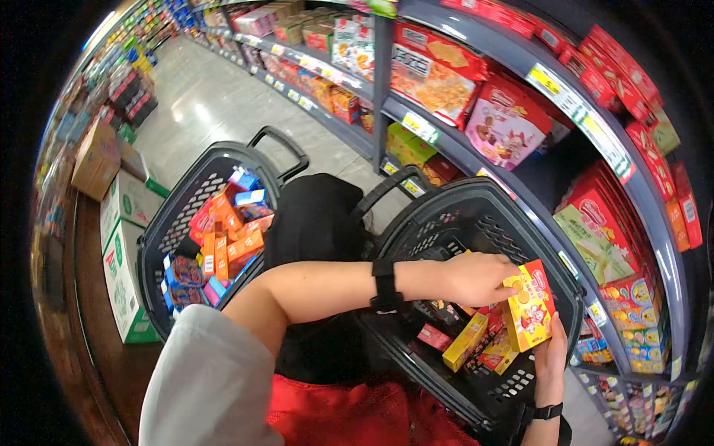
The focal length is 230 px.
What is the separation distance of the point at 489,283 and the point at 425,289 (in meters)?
0.08

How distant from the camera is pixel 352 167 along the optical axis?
0.86m

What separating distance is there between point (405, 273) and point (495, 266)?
11.4cm

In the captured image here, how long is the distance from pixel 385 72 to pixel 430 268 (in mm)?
426

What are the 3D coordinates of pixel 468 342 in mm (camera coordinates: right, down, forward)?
(212, 241, 469)

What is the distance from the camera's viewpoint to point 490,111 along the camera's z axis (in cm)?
35.2

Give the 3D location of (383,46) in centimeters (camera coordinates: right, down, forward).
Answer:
(1.1, -38.4, 33.5)

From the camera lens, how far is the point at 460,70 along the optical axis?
12.37 inches

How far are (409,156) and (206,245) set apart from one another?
0.61m

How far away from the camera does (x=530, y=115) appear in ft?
0.98

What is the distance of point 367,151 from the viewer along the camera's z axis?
0.78 m

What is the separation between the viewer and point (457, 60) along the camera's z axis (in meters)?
0.29

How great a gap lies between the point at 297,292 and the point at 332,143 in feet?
2.69

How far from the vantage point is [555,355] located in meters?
0.25

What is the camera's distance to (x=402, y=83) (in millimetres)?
439

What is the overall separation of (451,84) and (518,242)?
36.1 cm

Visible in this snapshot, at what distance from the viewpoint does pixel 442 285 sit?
237mm

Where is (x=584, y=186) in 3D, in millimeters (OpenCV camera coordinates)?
(462, -118, 346)
